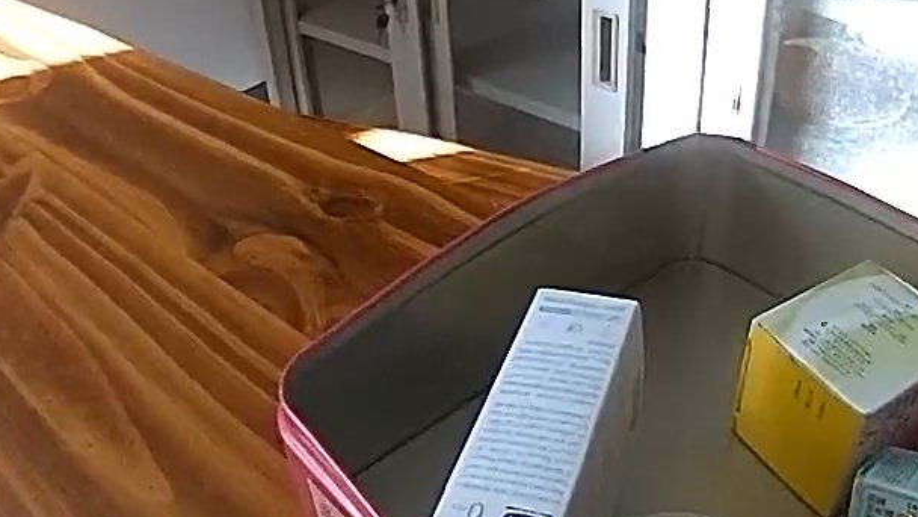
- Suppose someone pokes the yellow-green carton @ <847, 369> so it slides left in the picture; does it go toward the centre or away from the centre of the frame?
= toward the centre
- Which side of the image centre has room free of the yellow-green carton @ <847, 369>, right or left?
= left
